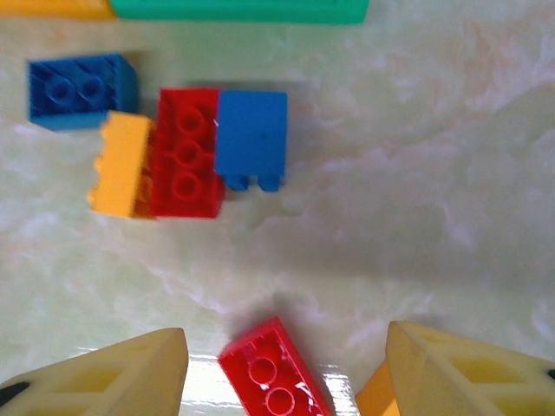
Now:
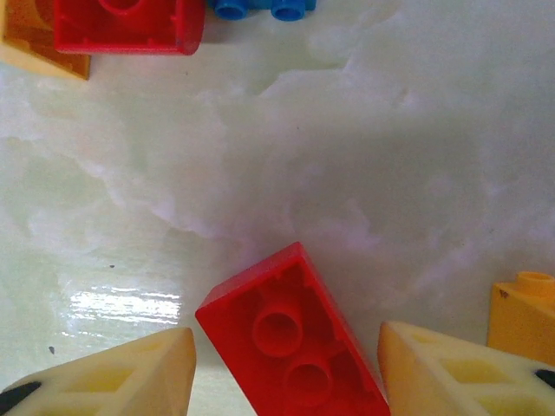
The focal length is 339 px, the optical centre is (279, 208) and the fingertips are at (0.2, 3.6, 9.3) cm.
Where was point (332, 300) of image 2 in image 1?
[295, 351]
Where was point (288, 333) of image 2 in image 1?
[269, 371]
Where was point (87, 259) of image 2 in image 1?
[147, 326]
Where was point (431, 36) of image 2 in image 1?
[350, 198]
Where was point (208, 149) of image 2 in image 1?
[224, 260]
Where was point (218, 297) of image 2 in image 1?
[230, 349]
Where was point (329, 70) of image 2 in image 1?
[294, 217]
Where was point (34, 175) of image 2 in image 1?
[119, 274]
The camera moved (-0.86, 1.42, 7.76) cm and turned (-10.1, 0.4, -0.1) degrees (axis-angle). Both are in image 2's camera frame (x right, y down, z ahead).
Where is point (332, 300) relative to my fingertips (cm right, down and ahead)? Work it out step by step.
In image 1: (295, 351)
Lens distortion: small
With the camera's turn undone = (295, 351) rotated by (10.1, -0.4, 0.1) degrees = (292, 285)
Shift in x = 292 − 332 = -40 px
Pixels from centre = 292 − 279 = 13 px
Depth = (focal length × move right − pixels from centre × move ahead) ÷ shift = (339 × (-0.86) − 13 × 7.76) ÷ (-40) = (-291.54 − 100.88) ÷ (-40) = -392.42 ÷ (-40) = 9.8 cm
Right of the camera = (x − centre x) × depth ÷ focal length = (332 − 279) × 9.8 ÷ 339 = 1.5 cm
Down from the camera = (y − centre y) × depth ÷ focal length = (300 − 208) × 9.8 ÷ 339 = 2.7 cm
Offset = (right, down, depth) − fingertips = (1.5, 2.7, 9.8) − (0.2, 3.6, 9.3) = (1.3, -0.9, 0.5) cm
Between the fingers? maybe
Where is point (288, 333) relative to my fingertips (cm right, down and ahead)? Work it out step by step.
In image 1: (269, 371)
Lens distortion: small
With the camera's turn undone = (269, 371) rotated by (10.1, -0.4, 0.1) degrees = (267, 303)
Shift in y = 303 − 333 = -30 px
Pixels from centre = 303 − 208 = 95 px
Depth = (focal length × move down − pixels from centre × move ahead) ÷ shift = (339 × 1.42 − 95 × 7.76) ÷ (-30) = (481.38 − 737.2) ÷ (-30) = -255.82 ÷ (-30) = 8.5 cm
Right of the camera = (x − centre x) × depth ÷ focal length = (288 − 279) × 8.5 ÷ 339 = 0.2 cm
Down from the camera = (y − centre y) × depth ÷ focal length = (333 − 208) × 8.5 ÷ 339 = 3.1 cm
Offset = (right, down, depth) − fingertips = (0.2, 3.1, 8.5) − (0.2, 3.6, 9.3) = (0.0, -0.5, -0.8) cm
Between the fingers? yes
